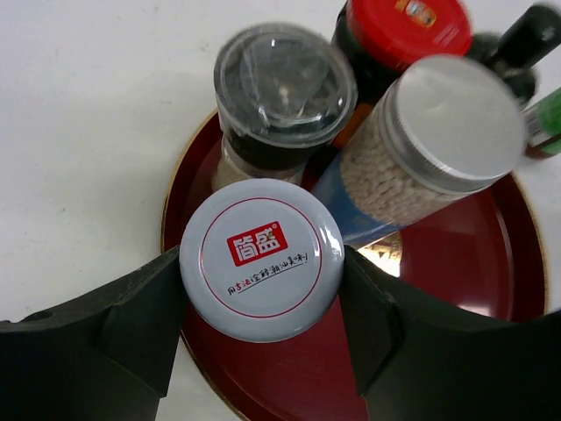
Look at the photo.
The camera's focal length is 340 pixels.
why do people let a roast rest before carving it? resting helps the meat hold on to its juices when it's cut.
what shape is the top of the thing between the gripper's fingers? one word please round
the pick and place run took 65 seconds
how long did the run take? 65 seconds
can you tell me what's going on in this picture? a black two-fingered gripper is holding a container with a white lid and a red label over a dark red tray. several other jars and bottles are grouped together on the far side of the tray. it all sits on a plain white surface.
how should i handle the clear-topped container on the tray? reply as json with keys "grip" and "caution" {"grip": "hold it gently around the sides and lift straight up", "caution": "avoid knocking the containers next to it"}
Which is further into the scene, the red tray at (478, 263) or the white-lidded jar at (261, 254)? The red tray
